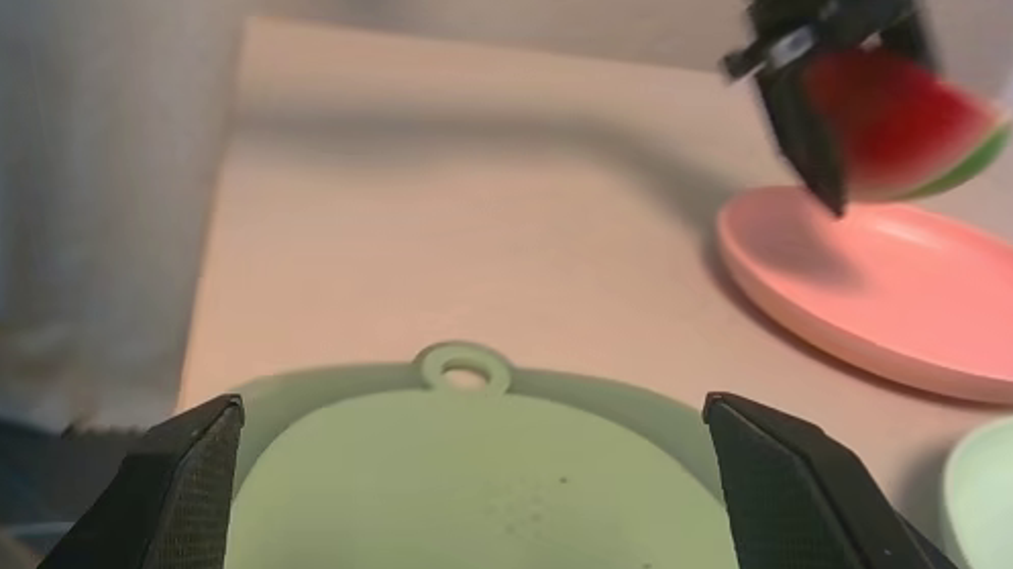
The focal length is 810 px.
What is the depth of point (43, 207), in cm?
100.8
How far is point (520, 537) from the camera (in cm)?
24.0
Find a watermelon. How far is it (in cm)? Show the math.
Location: (916, 135)
Edge pixels: (901, 57), (921, 197)
Apparent size = √((921 − 901)² + (197 − 57)²) = 141 px
Actual size ≈ 6.2 cm
Distance = focal length × actual size ÷ apparent size = 810 × 6.2 ÷ 141 = 35.6 cm
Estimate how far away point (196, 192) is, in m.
1.020
